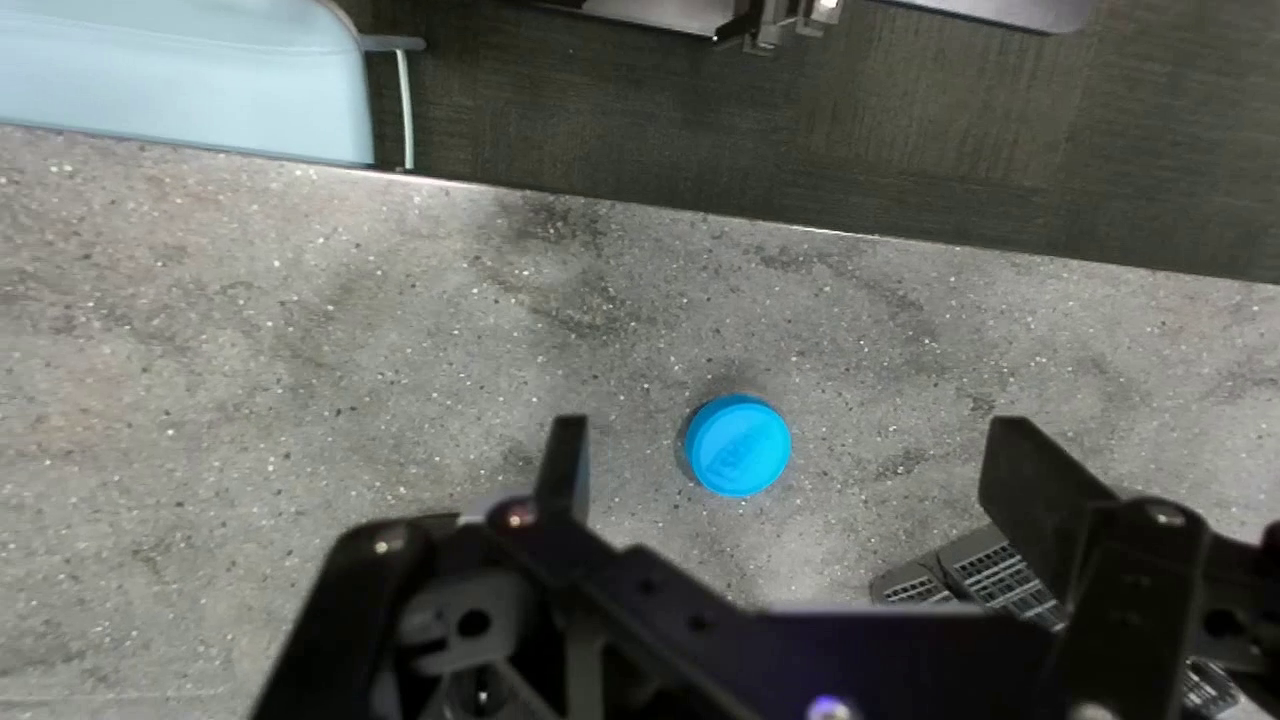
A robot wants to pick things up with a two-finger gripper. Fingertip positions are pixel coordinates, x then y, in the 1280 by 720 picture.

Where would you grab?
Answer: [[684, 478], [784, 404]]

